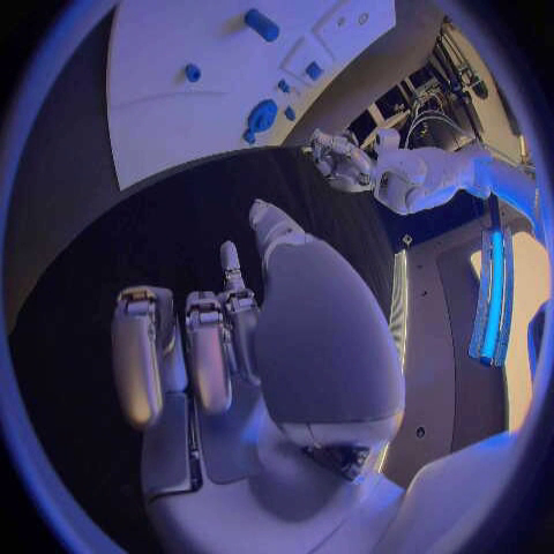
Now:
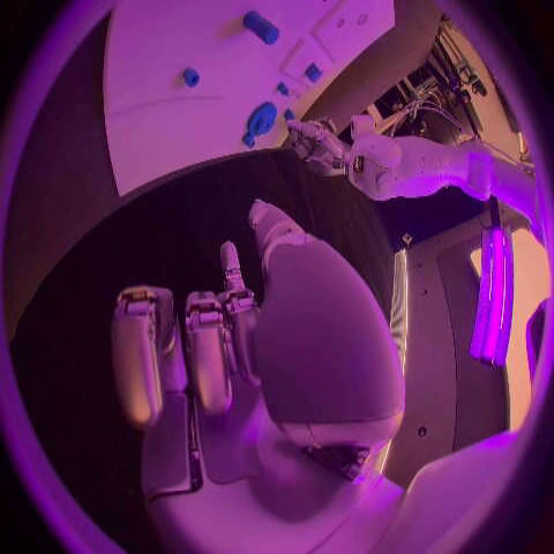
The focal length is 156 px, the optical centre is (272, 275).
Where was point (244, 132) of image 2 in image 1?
[244, 129]
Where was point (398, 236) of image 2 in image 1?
[398, 236]
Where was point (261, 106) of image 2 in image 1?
[261, 103]
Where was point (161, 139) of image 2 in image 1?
[162, 134]
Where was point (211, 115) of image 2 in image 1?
[212, 112]
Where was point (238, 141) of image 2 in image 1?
[238, 138]
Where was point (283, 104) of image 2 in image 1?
[283, 102]
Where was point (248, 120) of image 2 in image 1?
[249, 117]
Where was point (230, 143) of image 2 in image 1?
[230, 140]
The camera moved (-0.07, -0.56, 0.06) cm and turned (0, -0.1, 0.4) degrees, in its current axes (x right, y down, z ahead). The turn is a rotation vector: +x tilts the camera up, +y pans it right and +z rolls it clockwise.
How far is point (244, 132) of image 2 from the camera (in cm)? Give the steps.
Match in image 1: (244, 129)
Lens distortion: too large to triangulate
Depth by eye ≈ 23.7 cm
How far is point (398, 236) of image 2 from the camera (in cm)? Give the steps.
Match in image 1: (398, 236)
Lens distortion: too large to triangulate
Depth by eye ≈ 208.4 cm
